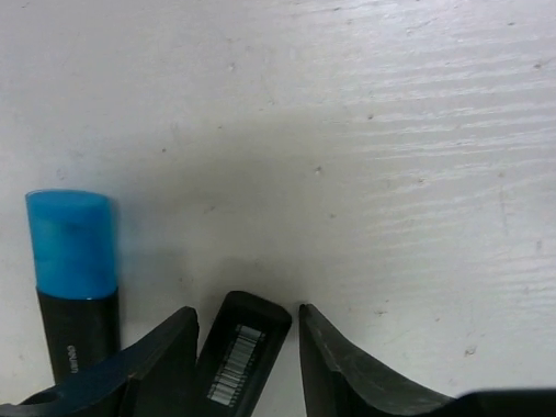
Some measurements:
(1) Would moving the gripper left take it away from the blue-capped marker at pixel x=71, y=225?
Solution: No.
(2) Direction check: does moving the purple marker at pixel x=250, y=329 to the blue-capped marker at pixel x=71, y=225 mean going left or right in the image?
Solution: Left.
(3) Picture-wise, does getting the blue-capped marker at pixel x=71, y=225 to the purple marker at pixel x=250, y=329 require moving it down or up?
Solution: Down.
